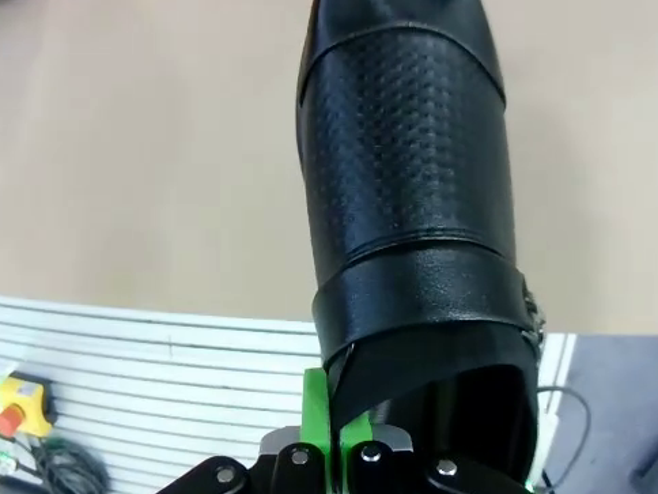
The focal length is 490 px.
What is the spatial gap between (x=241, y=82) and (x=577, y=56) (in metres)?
0.29

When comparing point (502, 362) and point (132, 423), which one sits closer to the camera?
point (502, 362)

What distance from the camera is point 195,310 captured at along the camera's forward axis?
0.46 meters

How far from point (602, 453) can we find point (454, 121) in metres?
1.89

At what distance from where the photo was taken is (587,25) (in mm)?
358

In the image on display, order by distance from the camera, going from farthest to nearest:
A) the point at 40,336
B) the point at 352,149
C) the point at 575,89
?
1. the point at 40,336
2. the point at 575,89
3. the point at 352,149

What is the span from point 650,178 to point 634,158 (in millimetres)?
28

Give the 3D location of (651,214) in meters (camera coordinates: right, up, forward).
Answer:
(0.309, 0.033, 0.402)

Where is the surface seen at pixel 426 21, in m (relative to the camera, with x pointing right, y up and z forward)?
(0.030, 0.069, 0.139)

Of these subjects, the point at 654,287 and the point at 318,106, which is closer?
the point at 318,106

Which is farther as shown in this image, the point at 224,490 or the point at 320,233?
the point at 320,233

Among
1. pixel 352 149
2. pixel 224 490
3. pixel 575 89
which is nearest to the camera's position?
pixel 224 490

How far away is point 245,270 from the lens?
44.1 cm

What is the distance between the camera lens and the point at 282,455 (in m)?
0.10

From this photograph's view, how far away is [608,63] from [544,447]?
0.52 metres

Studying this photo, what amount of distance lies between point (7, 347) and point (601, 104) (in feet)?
2.76

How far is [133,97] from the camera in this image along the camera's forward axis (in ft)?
1.31

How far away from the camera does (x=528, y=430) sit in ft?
0.43

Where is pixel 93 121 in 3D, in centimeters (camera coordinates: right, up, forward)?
(-21.5, 11.5, 40.8)

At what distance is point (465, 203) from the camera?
131 mm

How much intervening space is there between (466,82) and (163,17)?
33.5cm

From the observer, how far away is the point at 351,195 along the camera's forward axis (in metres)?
0.14

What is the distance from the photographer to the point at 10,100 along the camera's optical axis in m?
0.40
